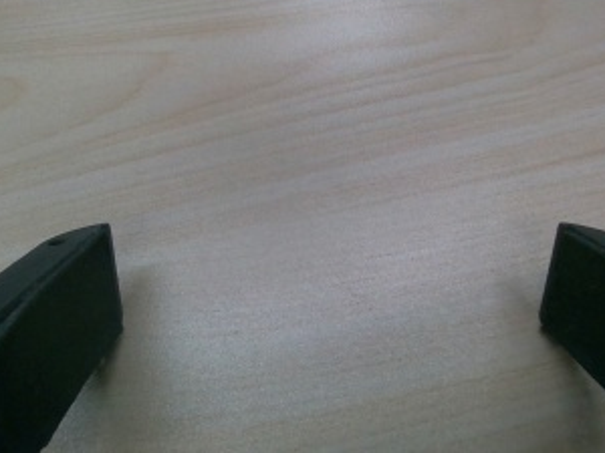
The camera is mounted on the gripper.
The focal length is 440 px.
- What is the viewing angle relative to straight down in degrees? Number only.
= 23
